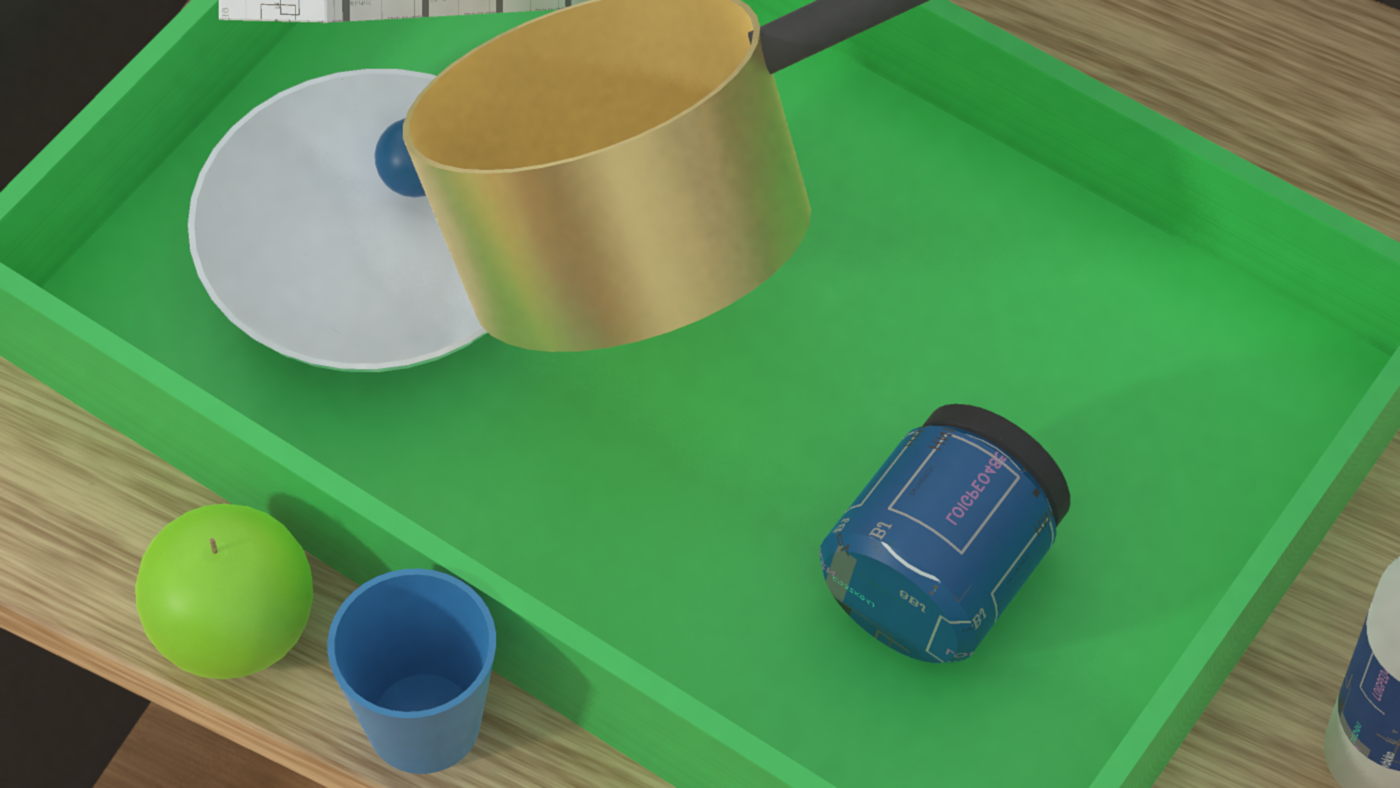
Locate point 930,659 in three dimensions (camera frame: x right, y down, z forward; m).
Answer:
(0.105, 0.121, 1.538)

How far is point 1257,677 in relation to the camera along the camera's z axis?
1.557 m

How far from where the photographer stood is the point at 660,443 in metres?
1.620

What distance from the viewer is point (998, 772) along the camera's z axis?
5.012 feet

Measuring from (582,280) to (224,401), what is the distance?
235 millimetres

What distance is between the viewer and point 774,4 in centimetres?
174.9

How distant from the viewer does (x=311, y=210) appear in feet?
5.532

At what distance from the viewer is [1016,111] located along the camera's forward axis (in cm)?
168.8

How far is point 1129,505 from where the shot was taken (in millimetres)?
1602

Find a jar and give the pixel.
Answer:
(946,533)

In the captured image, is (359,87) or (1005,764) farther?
(359,87)

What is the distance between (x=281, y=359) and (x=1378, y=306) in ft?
1.747

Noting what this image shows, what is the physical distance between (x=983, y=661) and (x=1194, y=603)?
105mm

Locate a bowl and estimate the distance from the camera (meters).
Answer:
(327, 232), 1.680 meters

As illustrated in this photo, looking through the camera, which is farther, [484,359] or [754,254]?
[484,359]

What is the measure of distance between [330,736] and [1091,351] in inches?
16.39

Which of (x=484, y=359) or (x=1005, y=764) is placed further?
(x=484, y=359)

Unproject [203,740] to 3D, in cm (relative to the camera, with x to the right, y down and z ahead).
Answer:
(-34.3, 24.0, 232.9)

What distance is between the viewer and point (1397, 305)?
1614 mm
